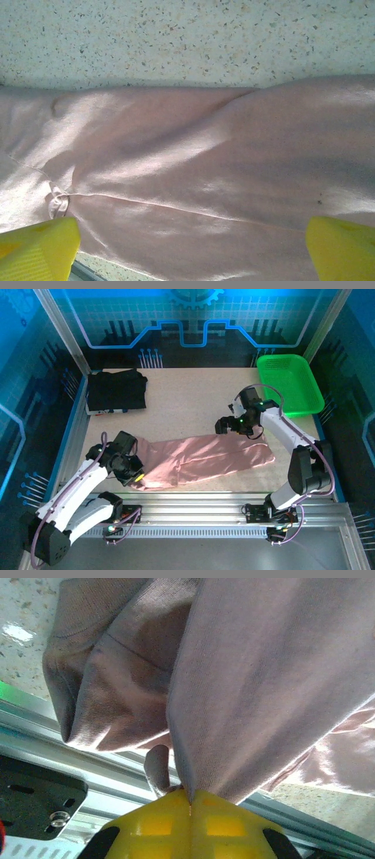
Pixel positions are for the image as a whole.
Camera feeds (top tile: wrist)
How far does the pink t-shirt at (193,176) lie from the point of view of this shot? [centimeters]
Approx. 21.2 cm
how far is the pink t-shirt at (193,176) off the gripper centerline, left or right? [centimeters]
Right 0.3 cm
